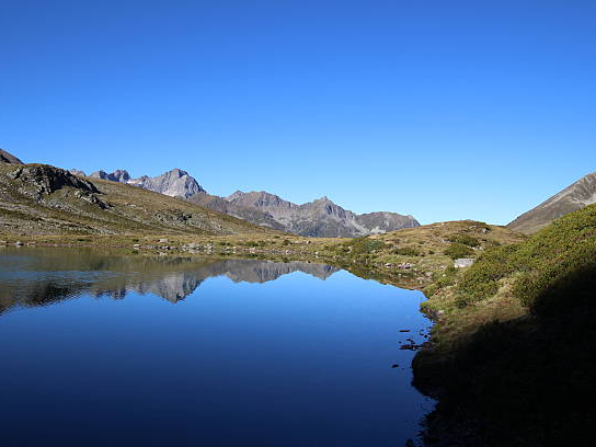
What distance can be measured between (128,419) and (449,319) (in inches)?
1040

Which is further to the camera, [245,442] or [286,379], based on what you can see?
[286,379]

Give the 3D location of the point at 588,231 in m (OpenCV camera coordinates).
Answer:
(22.54, 0.64, 33.18)

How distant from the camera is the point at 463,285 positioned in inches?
1670

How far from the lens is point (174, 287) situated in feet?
194

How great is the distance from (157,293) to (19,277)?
69.2 ft

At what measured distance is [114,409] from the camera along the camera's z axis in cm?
1991

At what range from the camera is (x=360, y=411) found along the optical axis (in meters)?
21.0

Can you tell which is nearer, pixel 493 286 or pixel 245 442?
pixel 245 442

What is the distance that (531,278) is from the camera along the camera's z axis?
1233 inches

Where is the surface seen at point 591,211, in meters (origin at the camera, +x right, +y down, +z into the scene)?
(24.84, -0.97, 36.29)

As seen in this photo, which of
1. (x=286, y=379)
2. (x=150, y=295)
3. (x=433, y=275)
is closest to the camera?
(x=286, y=379)

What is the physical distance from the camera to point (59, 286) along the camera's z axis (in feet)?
177

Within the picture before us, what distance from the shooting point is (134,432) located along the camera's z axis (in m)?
17.8

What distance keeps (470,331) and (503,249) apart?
19.7 metres

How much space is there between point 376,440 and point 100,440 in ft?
37.1

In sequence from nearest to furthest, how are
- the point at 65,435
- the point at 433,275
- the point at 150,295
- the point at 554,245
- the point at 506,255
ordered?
the point at 65,435
the point at 554,245
the point at 506,255
the point at 150,295
the point at 433,275

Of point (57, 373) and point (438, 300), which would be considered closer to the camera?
point (57, 373)

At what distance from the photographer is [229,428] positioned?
18.5m

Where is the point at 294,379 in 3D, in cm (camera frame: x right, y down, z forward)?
(-23, 918, 2497)

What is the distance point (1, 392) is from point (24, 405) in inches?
92.6

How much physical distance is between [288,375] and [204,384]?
514cm

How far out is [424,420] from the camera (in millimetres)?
19905
